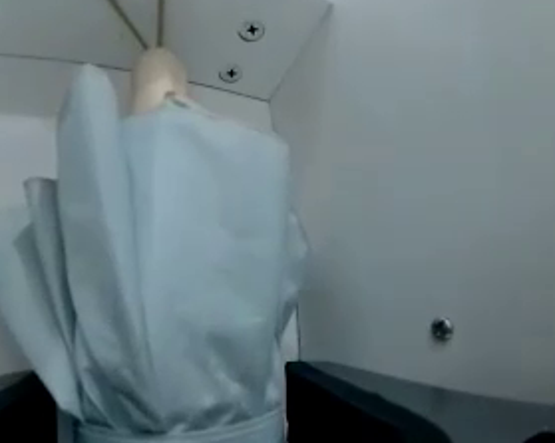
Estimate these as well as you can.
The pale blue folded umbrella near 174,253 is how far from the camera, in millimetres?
71 mm.

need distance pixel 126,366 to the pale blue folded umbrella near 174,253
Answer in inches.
1.2 in.

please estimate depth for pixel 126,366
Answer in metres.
0.061 m.

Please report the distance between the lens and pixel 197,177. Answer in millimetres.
78 mm.

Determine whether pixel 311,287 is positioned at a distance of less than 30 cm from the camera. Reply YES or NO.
YES.

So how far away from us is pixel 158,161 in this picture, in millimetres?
73 mm.

